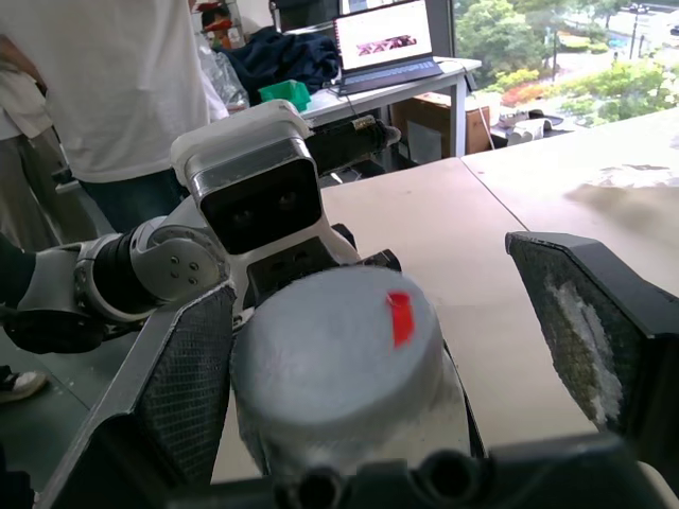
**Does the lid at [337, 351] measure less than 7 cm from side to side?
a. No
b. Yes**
b. Yes

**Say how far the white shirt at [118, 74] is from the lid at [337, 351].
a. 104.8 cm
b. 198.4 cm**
a. 104.8 cm

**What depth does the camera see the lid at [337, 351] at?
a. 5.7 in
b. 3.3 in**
b. 3.3 in

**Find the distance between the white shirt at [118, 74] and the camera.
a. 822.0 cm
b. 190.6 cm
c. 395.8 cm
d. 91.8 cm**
d. 91.8 cm

